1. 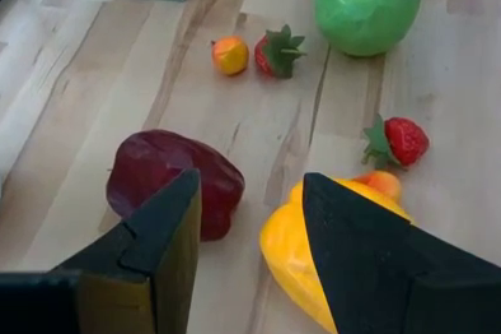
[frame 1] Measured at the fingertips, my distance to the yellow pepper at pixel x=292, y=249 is 10.7 cm.
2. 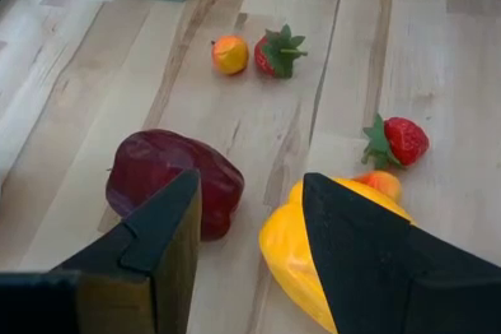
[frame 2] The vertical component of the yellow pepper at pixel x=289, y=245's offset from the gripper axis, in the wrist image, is 7.4 cm down.
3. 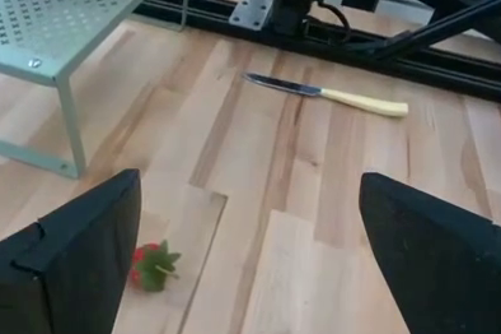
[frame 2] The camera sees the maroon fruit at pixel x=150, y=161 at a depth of 24.1 cm.
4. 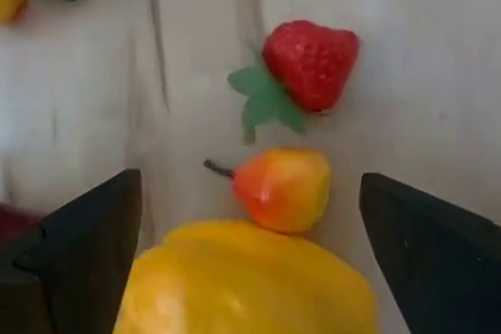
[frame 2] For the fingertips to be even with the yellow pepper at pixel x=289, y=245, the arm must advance 7.3 cm.
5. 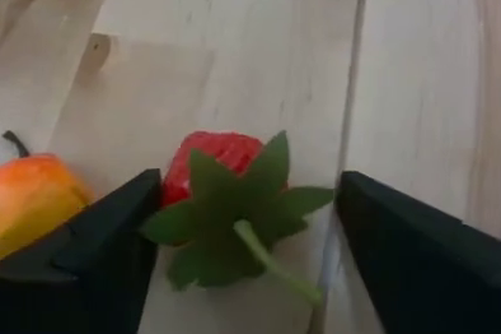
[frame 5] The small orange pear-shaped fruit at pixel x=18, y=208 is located 5.7 cm from the end effector's fingertips.
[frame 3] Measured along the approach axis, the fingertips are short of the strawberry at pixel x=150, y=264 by 16.4 cm.
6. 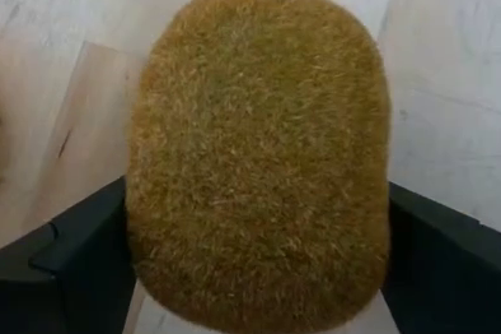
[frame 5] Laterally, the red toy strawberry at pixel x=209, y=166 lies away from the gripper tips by 1.1 cm to the left.
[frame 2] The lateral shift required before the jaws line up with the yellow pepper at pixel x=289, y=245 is 2.7 cm to the right.
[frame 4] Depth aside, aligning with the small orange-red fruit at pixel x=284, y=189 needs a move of 1.2 cm to the right and 1.1 cm down.
